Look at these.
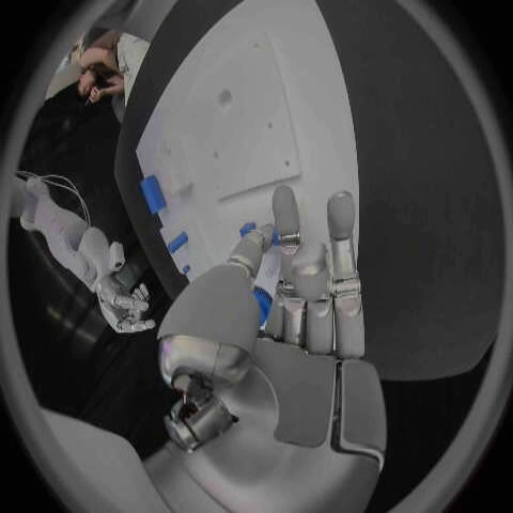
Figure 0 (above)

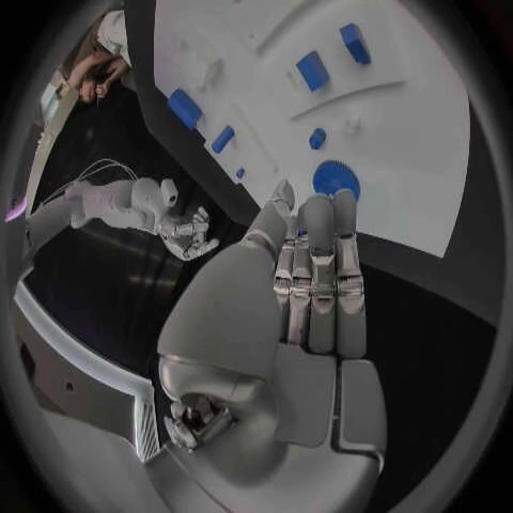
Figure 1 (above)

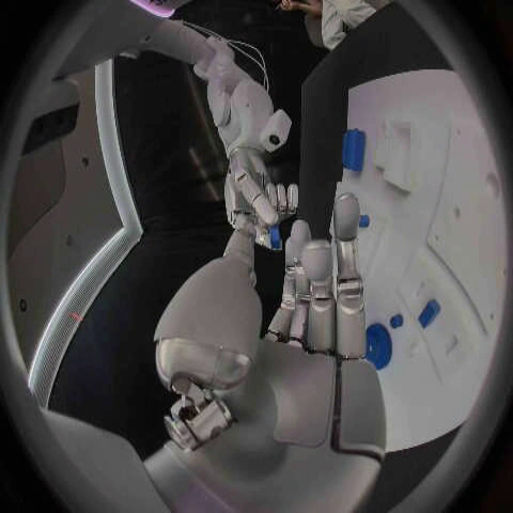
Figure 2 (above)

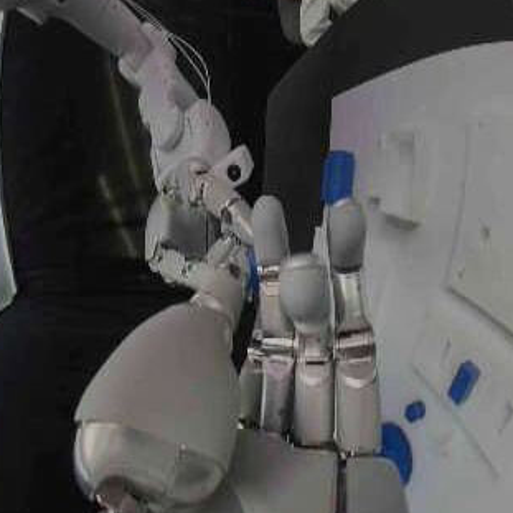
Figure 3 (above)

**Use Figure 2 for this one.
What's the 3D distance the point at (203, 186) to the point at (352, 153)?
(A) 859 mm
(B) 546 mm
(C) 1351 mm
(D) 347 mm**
(C)

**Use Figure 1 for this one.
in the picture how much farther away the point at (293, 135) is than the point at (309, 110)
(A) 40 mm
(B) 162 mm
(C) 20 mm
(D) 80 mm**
(A)

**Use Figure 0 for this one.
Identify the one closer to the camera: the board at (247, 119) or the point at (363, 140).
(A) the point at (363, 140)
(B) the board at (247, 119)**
(A)

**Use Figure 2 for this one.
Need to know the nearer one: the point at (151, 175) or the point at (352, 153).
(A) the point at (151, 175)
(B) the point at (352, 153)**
(B)

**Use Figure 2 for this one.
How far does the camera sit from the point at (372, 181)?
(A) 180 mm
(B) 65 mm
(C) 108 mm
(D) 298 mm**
(A)

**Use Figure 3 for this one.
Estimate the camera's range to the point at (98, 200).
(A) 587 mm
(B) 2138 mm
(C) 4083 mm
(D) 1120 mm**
(D)

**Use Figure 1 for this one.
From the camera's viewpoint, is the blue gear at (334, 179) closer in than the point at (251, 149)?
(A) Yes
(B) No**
(A)

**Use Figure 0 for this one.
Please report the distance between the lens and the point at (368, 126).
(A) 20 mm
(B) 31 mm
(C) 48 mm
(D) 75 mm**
(D)

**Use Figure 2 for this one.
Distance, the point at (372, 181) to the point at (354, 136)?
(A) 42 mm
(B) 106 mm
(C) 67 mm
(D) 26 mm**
(C)

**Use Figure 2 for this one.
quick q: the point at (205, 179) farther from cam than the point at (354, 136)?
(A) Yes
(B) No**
(A)

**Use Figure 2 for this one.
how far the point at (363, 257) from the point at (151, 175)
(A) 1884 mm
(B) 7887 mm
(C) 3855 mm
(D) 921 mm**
(A)

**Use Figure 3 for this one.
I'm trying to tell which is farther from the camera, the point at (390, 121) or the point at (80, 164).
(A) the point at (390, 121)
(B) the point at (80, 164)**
(B)

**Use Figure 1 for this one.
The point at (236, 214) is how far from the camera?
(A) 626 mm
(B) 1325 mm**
(A)

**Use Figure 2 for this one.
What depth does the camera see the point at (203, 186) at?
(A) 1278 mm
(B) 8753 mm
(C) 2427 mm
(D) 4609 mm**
(A)

